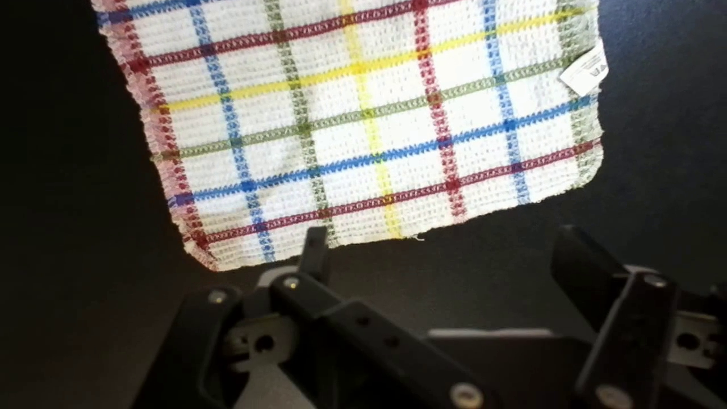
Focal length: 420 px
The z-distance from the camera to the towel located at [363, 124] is 26.2 cm.
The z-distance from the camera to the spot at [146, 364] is 29.8 cm.
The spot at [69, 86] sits 25.0 cm from the camera.
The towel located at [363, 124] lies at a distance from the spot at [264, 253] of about 10.7 cm.
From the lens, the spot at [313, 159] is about 26.6 cm away.
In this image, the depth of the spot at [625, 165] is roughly 28.2 cm.
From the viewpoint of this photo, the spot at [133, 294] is 28.5 cm away.
